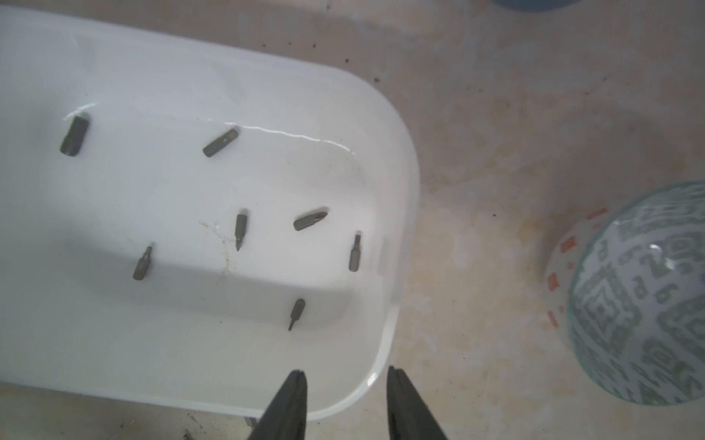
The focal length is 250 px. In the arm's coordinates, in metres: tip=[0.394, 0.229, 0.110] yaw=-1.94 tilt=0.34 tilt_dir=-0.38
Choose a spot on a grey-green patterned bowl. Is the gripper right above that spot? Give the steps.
Grey-green patterned bowl: at (637, 289)
Spot straight below the gripper: (349, 285)
Error right in the picture ≈ 0.205 m
Error up in the picture ≈ 0.002 m
Picture right, in the arm's axes = (cos(yaw), sin(yaw)) = (cos(-1.94), sin(-1.94)) = (-0.361, -0.933)
Picture up, in the arm's axes = (-sin(yaw), cos(yaw)) = (0.933, -0.361)
Move = error right × picture right + error up × picture up = 0.205 × (-0.361, -0.933) + 0.002 × (0.933, -0.361) = (-0.072, -0.192) m
Target = tip + move = (0.394, 0.229) + (-0.072, -0.192) = (0.322, 0.037) m
Distance to move = √((-0.072)² + (-0.192)²) = 0.205 m
Lined up (within 0.02 m)? 0.205 ≥ 0.02, so no
